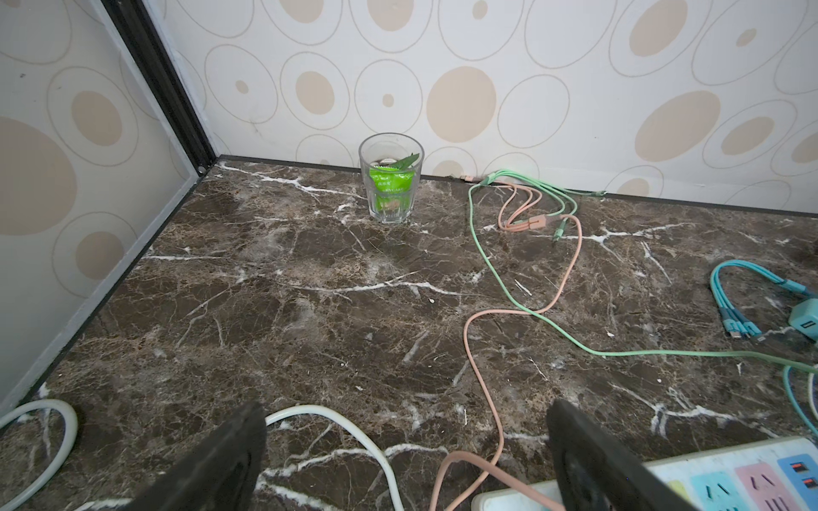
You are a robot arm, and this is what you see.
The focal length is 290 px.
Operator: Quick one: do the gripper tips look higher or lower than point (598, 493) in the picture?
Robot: higher
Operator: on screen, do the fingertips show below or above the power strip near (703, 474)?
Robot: above
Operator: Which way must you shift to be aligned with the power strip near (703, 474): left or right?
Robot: right
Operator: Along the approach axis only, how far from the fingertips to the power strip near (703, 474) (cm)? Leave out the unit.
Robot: 6.5
